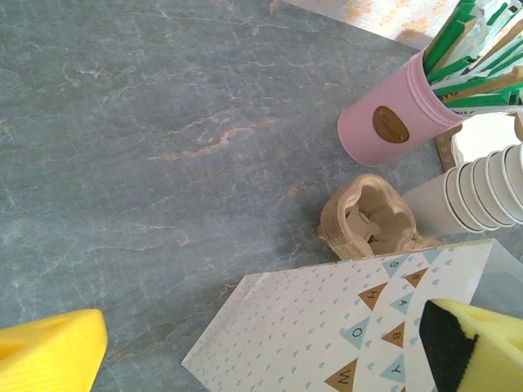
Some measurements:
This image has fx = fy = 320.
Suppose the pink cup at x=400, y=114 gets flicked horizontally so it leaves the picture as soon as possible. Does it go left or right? Right
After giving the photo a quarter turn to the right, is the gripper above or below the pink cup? Above
